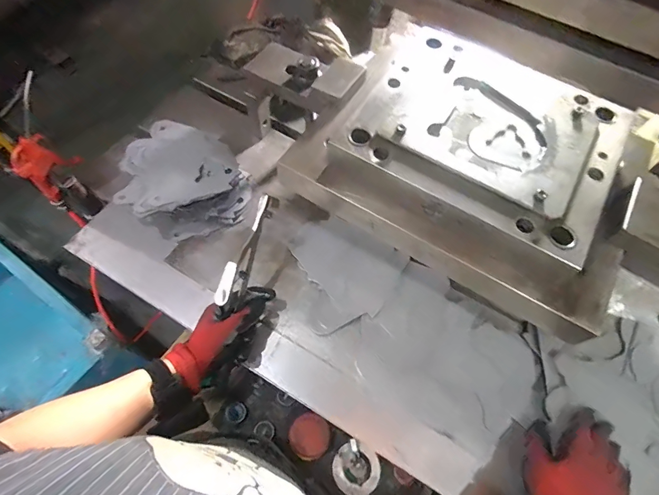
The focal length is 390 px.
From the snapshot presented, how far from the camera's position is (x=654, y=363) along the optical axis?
0.55 meters

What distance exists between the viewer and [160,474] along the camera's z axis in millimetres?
259

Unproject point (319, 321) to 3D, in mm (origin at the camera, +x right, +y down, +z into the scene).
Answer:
(-15, 110, 571)

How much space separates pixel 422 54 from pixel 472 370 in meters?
0.46

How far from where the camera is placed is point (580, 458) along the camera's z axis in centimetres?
43.8

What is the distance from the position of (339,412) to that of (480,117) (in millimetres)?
439

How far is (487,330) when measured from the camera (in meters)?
0.56

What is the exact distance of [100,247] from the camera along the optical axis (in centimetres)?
62.9

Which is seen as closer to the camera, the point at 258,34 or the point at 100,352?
the point at 258,34

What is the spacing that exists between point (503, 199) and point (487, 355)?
0.23m

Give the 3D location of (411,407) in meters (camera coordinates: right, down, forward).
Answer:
(0.113, 0.221, 0.532)

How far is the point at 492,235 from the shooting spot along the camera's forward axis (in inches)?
17.44

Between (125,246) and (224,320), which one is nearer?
(224,320)

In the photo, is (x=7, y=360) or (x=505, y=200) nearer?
(x=505, y=200)

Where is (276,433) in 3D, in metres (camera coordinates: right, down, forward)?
(-0.079, 0.276, 0.573)

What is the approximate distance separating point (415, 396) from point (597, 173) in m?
0.37

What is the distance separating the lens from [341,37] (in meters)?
0.74

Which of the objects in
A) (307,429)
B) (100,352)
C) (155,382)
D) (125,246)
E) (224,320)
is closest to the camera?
(155,382)

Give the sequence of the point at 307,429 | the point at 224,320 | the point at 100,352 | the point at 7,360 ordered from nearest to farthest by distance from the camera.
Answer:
the point at 224,320, the point at 307,429, the point at 100,352, the point at 7,360

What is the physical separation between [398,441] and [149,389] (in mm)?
321

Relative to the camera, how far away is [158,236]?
0.63 metres

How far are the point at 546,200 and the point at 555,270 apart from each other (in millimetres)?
82

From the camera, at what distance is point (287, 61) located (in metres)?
0.65
